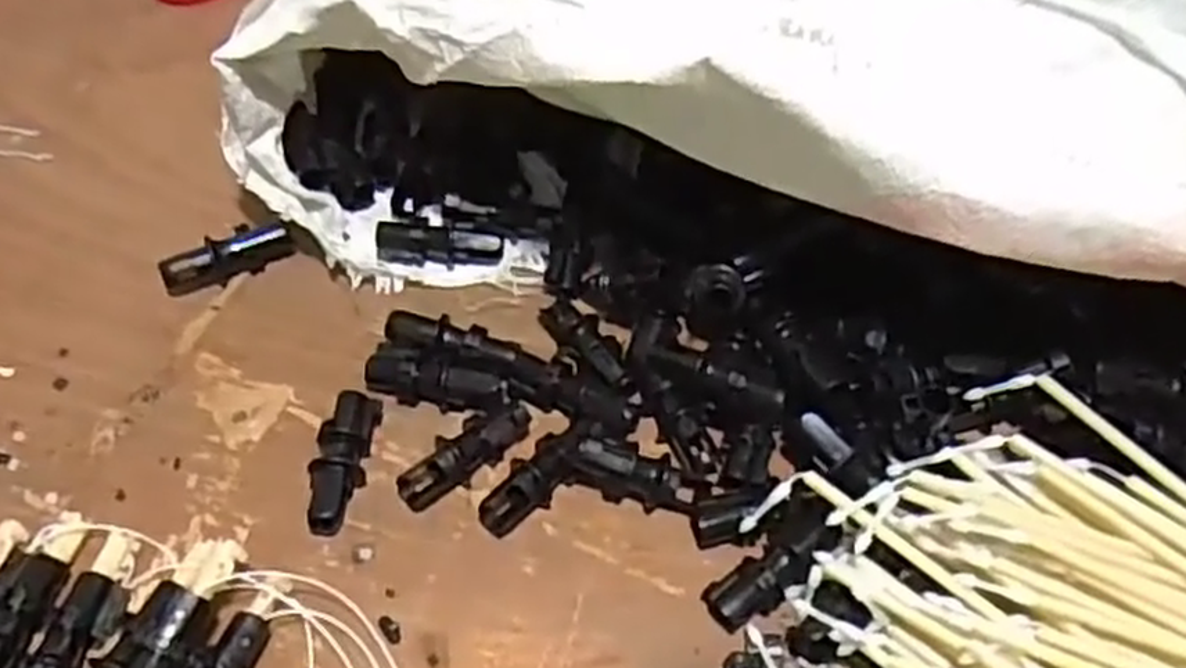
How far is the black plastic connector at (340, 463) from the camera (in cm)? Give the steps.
Edge pixels: (358, 391), (320, 536)
Actual size: about 6.9 cm
Size in pixels = sqrt((358 - 320)^2 + (536 - 391)^2) = 150 px
Focal length: about 1010 px
Depth = focal length * actual size / size in pixels = 1010 * 6.9 / 150 = 46.5 cm
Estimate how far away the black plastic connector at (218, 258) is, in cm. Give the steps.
Edge pixels: (161, 279), (292, 234)
Actual size: about 7.3 cm
Size in pixels = sqrt((292 - 161)^2 + (279 - 234)^2) = 139 px
Depth = focal length * actual size / size in pixels = 1010 * 7.3 / 139 = 53.0 cm
